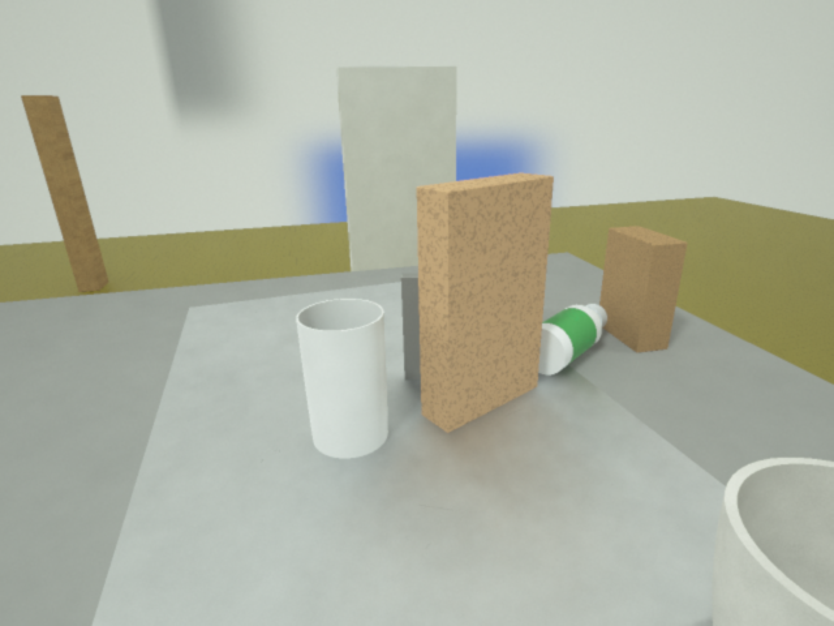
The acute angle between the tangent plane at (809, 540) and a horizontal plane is 82°.
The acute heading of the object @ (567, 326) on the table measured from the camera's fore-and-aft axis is 43°.
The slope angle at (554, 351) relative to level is 90°.
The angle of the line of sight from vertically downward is 68°.
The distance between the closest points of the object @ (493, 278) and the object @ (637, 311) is 13.8 cm.
